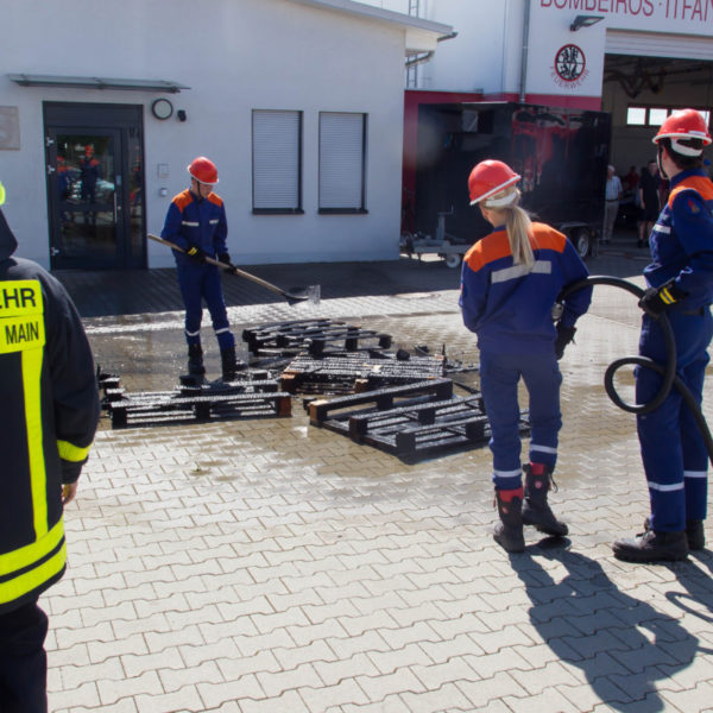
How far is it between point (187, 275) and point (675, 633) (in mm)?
5844

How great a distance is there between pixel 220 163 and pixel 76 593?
41.6 feet

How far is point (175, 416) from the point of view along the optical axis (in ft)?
22.6

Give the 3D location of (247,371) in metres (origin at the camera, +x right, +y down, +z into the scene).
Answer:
(-0.96, 0.13, 7.95)

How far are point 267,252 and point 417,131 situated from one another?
4.43 metres

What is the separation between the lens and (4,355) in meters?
2.39

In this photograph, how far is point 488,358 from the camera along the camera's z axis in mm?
4496

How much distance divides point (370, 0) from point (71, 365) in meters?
24.6

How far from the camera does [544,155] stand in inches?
667

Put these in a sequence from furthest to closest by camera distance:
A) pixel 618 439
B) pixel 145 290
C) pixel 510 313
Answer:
pixel 145 290 → pixel 618 439 → pixel 510 313

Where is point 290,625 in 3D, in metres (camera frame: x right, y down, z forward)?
(-0.28, 1.13, 3.77)

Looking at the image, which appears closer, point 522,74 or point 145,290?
point 145,290

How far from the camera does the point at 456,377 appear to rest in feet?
27.3

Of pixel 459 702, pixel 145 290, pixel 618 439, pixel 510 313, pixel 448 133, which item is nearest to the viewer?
pixel 459 702

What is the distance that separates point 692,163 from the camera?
438 centimetres

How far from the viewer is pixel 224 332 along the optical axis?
8477mm

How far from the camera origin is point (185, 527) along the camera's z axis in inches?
189

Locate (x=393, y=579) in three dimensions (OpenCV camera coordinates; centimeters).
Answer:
(18, 105, 422)

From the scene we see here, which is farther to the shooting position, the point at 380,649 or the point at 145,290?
the point at 145,290

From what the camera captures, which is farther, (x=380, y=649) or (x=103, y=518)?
(x=103, y=518)

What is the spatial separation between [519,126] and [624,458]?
11.4 metres

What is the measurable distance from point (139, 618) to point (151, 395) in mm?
3446

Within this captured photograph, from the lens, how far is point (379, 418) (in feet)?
21.5
